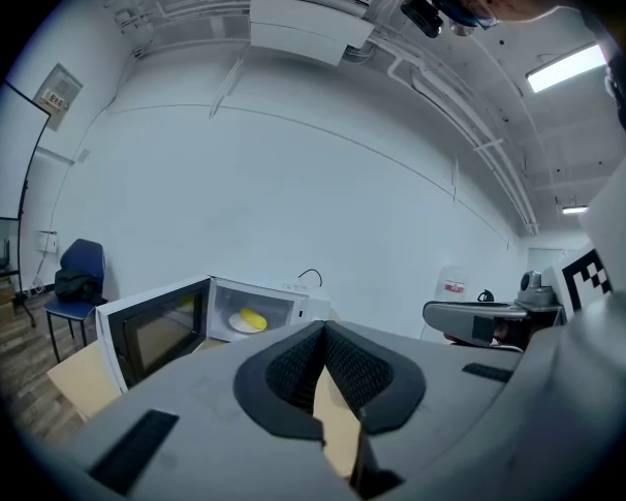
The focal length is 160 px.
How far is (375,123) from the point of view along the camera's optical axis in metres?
1.127

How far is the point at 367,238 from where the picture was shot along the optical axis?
3.764 ft

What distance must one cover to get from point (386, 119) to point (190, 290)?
75.35 inches

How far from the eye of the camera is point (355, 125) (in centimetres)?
108.8

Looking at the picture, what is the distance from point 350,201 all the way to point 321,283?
2.083 ft

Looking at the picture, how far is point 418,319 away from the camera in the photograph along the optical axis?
1.334m

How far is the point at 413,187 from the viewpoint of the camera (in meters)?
1.235

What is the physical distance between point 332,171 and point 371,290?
38.08 inches

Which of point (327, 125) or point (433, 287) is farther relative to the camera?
point (433, 287)

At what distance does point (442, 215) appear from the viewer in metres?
1.344

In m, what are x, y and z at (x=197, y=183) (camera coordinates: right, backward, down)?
(-0.780, -0.870, -0.444)

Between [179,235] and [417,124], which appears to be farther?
[417,124]

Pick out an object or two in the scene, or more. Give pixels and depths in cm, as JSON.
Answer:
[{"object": "corn", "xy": [253, 319], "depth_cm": 54.7}]

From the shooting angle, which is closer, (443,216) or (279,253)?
(279,253)

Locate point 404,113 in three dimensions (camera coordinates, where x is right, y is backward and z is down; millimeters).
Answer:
(993, -1199, -1509)

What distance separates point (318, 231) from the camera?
1066 millimetres

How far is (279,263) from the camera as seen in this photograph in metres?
1.022

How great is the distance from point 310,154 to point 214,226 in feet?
2.736
